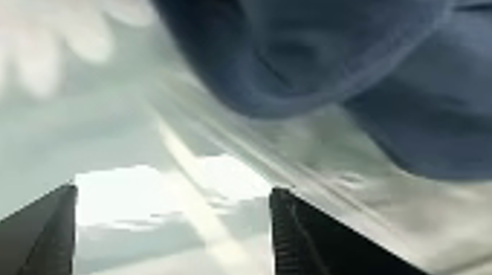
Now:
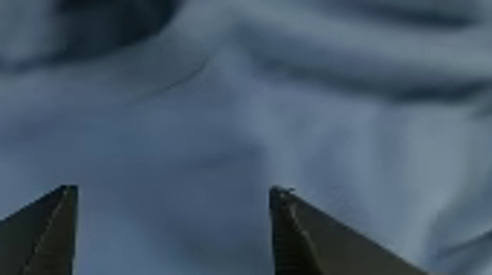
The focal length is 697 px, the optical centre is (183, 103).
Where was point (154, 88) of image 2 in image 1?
out of view
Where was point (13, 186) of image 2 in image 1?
out of view
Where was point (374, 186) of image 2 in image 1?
out of view
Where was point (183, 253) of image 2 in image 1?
out of view
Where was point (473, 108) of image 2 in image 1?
out of view
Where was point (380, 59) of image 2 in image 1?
out of view
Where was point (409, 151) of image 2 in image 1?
out of view
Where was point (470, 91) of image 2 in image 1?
out of view
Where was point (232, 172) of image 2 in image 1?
out of view
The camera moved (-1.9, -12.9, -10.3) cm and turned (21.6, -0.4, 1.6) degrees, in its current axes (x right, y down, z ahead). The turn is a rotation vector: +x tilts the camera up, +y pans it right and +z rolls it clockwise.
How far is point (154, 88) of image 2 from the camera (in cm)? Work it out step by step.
Same point in image 1: out of view, so can't triangulate
Estimated depth ~ 31.5 cm
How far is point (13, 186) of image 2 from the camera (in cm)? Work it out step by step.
Same point in image 1: out of view, so can't triangulate
Estimated depth ~ 28.2 cm
